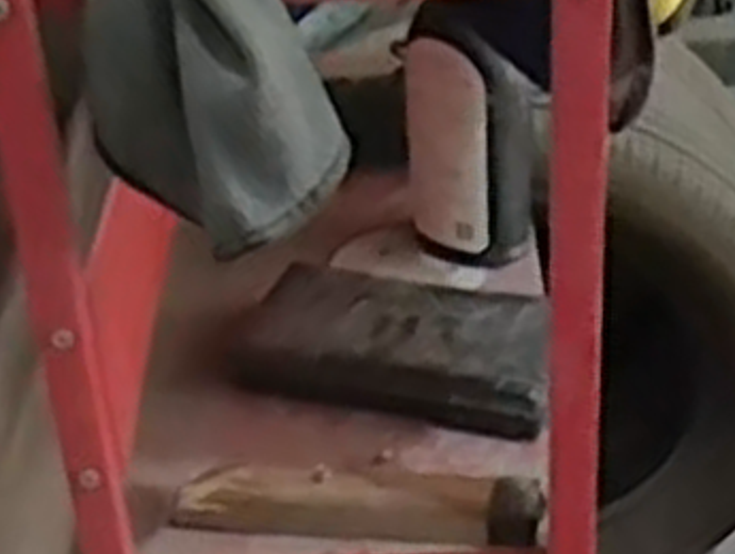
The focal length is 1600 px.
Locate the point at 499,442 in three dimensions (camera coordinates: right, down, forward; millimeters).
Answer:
(86, 107, 1034)

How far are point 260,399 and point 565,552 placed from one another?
0.267m

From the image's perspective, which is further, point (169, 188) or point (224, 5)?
point (169, 188)

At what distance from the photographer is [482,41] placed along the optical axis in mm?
1112

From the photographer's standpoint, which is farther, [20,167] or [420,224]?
[420,224]

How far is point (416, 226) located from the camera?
1.240 metres

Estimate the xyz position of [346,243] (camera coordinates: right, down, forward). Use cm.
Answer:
(-1.6, -2.5, 124.6)

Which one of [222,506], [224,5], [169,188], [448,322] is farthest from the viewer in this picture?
[448,322]

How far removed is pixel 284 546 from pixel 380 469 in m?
0.086

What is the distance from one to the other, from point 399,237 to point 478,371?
23.9 centimetres

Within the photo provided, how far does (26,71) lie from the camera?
772 mm

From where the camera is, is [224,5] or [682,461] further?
[682,461]

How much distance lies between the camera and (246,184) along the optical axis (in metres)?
0.762

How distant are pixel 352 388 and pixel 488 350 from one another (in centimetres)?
9.4

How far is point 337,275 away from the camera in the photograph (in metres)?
1.170

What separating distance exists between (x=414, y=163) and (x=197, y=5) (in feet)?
1.595

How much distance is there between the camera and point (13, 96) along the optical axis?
0.778 meters

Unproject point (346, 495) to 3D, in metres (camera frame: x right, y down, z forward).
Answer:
(-0.013, 0.132, 0.962)

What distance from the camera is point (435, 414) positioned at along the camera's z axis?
105.2 centimetres

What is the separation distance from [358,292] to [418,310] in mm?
60

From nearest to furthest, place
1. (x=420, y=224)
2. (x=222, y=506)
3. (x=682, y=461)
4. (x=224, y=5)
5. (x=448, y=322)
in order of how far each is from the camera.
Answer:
(x=224, y=5) < (x=222, y=506) < (x=448, y=322) < (x=420, y=224) < (x=682, y=461)

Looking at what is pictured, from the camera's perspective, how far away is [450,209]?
47.52 inches

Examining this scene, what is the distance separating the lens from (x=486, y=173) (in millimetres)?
1176
